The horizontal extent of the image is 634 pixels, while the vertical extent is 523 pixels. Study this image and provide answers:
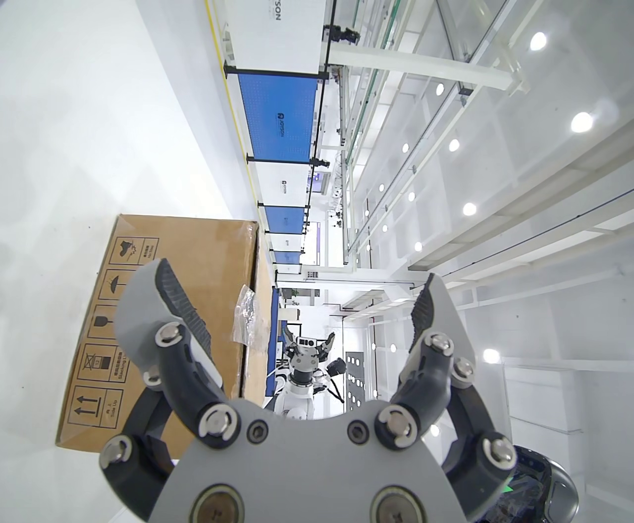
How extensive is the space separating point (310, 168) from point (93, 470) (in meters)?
4.242

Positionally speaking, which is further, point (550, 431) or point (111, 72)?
point (550, 431)

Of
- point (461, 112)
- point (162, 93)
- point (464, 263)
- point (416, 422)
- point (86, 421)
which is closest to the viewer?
point (416, 422)

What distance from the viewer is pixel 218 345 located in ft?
0.711

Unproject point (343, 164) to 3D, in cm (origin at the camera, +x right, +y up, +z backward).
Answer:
(106.2, 310.0, -699.0)

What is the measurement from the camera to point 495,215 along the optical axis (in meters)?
3.979

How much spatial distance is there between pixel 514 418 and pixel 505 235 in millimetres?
3417

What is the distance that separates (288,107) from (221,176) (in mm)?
1305

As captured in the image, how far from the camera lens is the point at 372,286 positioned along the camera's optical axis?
6.717m

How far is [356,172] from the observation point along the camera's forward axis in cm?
750.4

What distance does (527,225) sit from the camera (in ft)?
12.399

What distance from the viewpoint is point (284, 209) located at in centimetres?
513.2

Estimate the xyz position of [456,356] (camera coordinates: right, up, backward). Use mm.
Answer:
(53, -31, -83)

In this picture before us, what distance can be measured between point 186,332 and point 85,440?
221mm

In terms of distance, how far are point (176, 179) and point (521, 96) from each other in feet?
15.281

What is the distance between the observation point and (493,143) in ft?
11.842

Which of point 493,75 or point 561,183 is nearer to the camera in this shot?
point 493,75

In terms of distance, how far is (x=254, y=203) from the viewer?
4.695 metres

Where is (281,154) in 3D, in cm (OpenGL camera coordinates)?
(-43.5, 182.3, -376.4)

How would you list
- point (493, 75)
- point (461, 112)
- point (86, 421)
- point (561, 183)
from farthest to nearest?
point (461, 112) > point (561, 183) > point (493, 75) > point (86, 421)

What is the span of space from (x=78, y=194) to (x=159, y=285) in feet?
0.699

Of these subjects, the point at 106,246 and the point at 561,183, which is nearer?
the point at 106,246

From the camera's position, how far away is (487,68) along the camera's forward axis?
2.528 meters
